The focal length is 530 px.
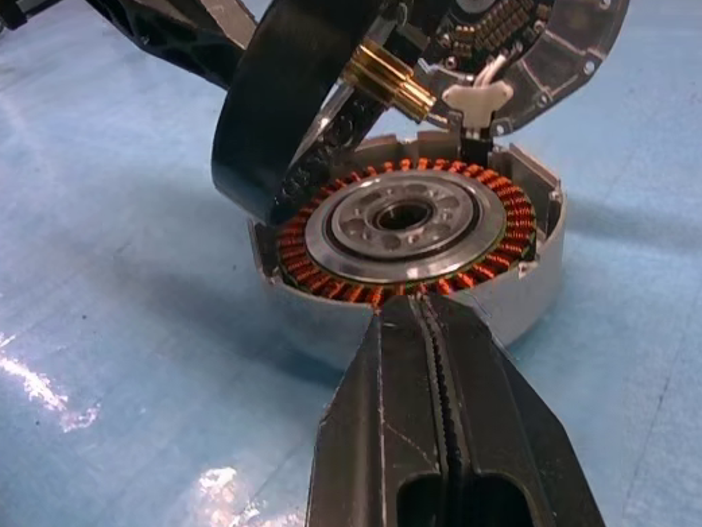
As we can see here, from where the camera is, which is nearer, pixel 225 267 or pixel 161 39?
pixel 161 39

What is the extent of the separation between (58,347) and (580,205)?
20.5 centimetres

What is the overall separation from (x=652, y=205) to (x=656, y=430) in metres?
0.100

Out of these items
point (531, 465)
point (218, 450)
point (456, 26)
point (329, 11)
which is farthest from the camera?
point (456, 26)

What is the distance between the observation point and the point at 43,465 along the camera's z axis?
0.158 meters

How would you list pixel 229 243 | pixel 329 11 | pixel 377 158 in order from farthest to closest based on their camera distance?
1. pixel 229 243
2. pixel 377 158
3. pixel 329 11

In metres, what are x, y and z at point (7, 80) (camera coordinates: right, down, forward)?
(-0.346, -0.185, 0.530)

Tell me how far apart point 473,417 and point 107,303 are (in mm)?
183

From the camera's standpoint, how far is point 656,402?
0.138m

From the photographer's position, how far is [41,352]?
0.196 metres

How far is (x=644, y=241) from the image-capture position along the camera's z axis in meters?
0.185

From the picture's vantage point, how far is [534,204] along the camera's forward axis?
16.8 cm

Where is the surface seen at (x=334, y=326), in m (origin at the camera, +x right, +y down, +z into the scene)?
(-0.004, 0.016, 0.138)

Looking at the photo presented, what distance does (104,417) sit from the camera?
0.167m

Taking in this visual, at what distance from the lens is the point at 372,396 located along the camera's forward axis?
7.0 centimetres

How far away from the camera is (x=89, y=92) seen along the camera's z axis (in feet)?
1.455

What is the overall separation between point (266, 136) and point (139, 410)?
0.107 m

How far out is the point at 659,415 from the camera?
13.5 centimetres

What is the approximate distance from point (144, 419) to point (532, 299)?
120 millimetres

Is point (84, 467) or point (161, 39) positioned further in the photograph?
point (84, 467)

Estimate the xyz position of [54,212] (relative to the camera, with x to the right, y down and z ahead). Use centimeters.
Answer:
(-15.7, -2.7, 28.2)

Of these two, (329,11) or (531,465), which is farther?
(329,11)

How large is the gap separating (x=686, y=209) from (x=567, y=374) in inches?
3.65
